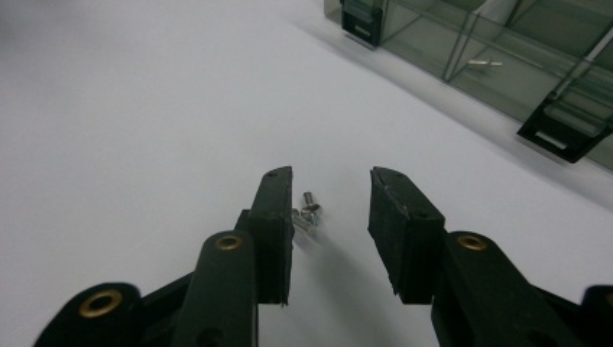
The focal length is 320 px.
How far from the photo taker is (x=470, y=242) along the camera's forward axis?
0.068 meters

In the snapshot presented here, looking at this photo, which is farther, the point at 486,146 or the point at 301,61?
the point at 301,61

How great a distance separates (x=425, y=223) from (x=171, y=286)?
2.20 inches

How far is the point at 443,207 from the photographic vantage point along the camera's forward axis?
13.6cm

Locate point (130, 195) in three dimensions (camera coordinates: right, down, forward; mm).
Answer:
(-81, 11, 144)

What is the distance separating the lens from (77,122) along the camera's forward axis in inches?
6.70

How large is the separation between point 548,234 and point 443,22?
107mm

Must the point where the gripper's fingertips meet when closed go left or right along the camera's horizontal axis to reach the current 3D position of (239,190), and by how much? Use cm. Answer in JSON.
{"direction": "left", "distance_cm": 3.9}

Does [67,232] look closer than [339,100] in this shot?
Yes

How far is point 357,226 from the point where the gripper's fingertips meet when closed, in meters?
0.029

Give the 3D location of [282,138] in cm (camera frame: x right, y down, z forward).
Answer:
(-1.2, -1.8, 16.0)

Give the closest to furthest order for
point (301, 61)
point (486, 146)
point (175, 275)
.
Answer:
point (175, 275)
point (486, 146)
point (301, 61)

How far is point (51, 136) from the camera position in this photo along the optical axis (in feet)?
0.542

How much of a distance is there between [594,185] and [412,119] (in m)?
0.084

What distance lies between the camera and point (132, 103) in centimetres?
17.7

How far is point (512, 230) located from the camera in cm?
13.0

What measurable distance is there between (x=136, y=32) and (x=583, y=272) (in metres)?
0.276

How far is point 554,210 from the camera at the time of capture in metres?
0.134

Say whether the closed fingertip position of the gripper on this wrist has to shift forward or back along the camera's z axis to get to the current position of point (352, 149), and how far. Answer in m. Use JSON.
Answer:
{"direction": "forward", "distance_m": 0.042}

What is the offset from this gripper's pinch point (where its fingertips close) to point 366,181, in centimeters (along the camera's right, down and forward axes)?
(1.9, -0.3, 3.2)

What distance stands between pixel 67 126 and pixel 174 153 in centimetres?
6.6

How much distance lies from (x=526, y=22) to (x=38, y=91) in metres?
0.292

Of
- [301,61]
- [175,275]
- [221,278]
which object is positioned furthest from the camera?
[301,61]

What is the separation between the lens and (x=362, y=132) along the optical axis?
0.160 m

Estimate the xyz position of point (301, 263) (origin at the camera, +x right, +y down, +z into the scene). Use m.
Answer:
(-0.002, 0.036, 0.125)

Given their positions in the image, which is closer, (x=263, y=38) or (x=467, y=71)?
(x=467, y=71)

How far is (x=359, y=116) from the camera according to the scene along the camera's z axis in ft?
0.545
